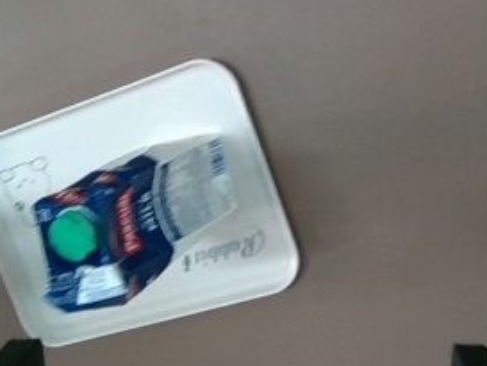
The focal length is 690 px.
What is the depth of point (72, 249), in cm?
44.0
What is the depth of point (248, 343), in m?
0.651
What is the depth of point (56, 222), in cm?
44.1
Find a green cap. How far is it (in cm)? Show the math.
Location: (72, 232)
Edge pixels: (73, 209), (73, 261)
Size in pixels = 261 - 209 = 52 px
Real size ≈ 3.4 cm
Distance from the camera = focal length · real size / size in pixels = 690 · 3.4 / 52 = 45.1 cm
